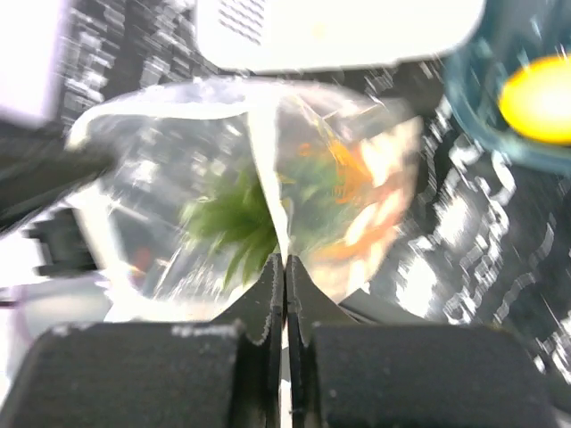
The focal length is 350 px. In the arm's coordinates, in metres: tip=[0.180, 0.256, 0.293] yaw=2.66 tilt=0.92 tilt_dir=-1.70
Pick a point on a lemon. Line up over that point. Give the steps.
Lemon: at (536, 99)
Going straight down, the gripper lands at: (389, 228)
Error right in the image ≈ 0.135 m
Error up in the image ≈ 0.118 m
Image right, in the arm's axes = (cos(yaw), sin(yaw)) = (cos(2.66), sin(2.66)) = (-0.886, 0.463)
Image up, in the arm's axes = (-sin(yaw), cos(yaw)) = (-0.463, -0.886)
Move = error right × image right + error up × image up = 0.135 × (-0.886, 0.463) + 0.118 × (-0.463, -0.886) = (-0.174, -0.042) m
New position = tip + move = (0.180, 0.256) + (-0.174, -0.042) = (0.006, 0.214) m
Length of the move = √((-0.174)² + (-0.042)²) = 0.179 m
Already lined up (within 0.02 m)? 0.179 ≥ 0.02, so no
